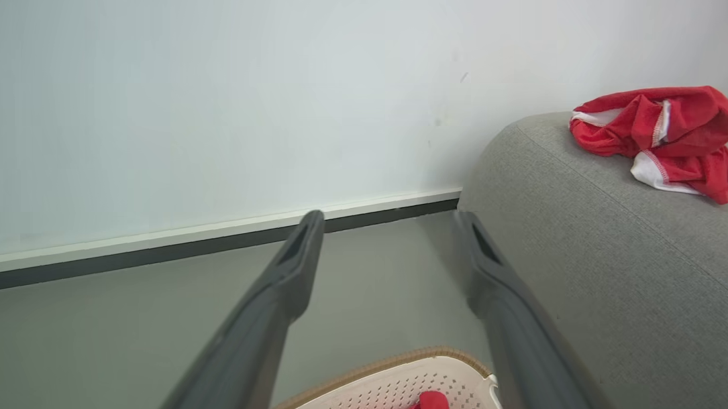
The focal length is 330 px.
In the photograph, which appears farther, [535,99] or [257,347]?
[535,99]

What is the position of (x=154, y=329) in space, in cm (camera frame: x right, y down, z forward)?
(-33.6, 20.2, 52.9)

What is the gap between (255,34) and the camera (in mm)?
455

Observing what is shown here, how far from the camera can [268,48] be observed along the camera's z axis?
0.472 metres

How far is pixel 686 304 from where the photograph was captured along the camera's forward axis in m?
0.317

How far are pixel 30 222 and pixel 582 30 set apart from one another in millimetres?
1045

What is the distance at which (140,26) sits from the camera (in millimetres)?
408

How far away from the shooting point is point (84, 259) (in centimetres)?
56.9

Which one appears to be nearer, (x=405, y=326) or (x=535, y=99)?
(x=405, y=326)

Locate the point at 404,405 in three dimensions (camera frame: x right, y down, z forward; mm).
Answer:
(59, 288, 449)

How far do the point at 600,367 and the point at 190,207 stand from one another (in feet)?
2.230

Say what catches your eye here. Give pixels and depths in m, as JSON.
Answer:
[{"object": "dark baseboard", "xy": [156, 259], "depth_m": 0.619}]

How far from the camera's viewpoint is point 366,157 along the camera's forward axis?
2.123 feet

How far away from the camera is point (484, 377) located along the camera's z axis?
38.1cm

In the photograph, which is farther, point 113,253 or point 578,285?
point 113,253

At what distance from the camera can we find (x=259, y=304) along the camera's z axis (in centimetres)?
7.8

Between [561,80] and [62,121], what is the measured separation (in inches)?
35.48

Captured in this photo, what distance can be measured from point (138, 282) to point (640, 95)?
0.835m
